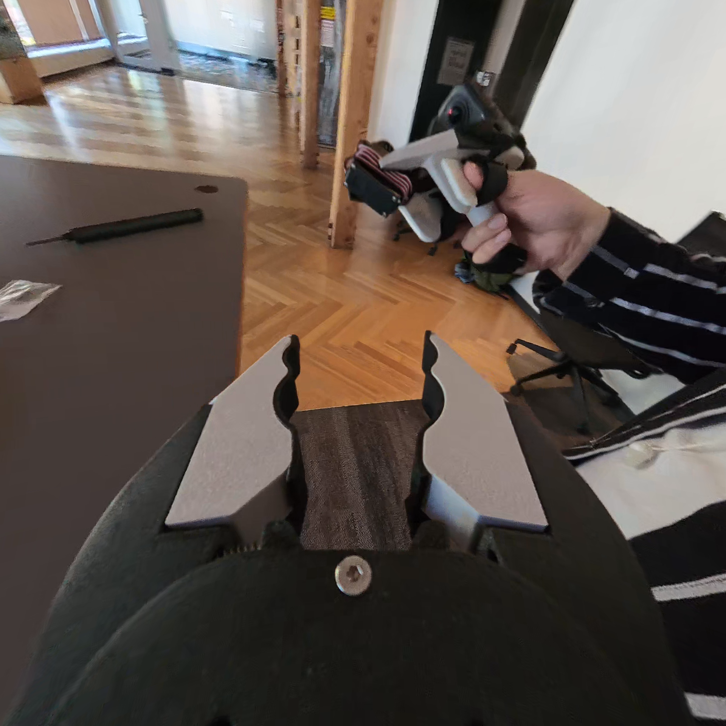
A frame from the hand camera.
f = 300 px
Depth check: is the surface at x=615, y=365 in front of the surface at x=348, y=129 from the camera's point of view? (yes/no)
Yes.

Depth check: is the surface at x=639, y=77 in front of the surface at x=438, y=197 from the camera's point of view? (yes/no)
No.

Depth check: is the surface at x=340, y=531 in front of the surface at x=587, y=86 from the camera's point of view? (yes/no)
Yes.

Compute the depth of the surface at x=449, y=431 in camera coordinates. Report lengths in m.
Approx. 0.08 m.

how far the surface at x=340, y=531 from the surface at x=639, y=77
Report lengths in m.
Approx. 2.74 m.

